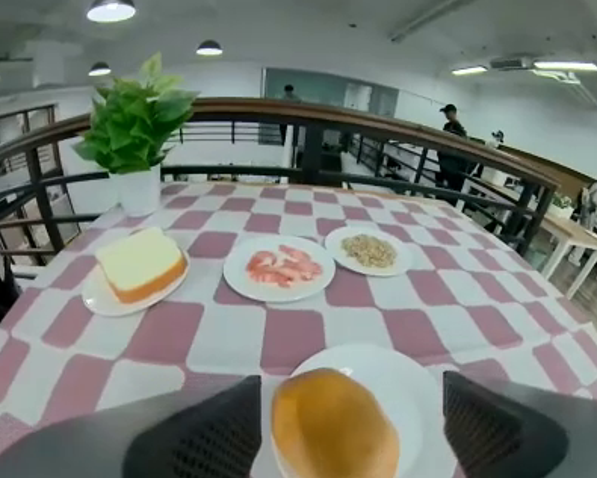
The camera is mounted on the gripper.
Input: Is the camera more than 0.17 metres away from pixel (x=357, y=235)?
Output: yes
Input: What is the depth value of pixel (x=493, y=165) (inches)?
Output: approx. 29.6 inches
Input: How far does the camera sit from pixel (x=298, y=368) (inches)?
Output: approx. 7.4 inches
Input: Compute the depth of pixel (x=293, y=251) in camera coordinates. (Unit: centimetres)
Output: approx. 36.0 centimetres
